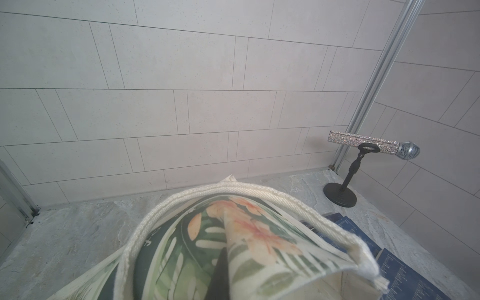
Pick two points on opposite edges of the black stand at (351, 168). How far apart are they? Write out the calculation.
True size ≈ 22.0 cm
Endpoints: (336, 203), (363, 143)
Size in pixels = √((363 - 336)² + (203 - 143)²) = 66 px
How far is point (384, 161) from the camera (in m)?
0.643
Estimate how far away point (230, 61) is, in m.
0.472
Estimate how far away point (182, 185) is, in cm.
64.3
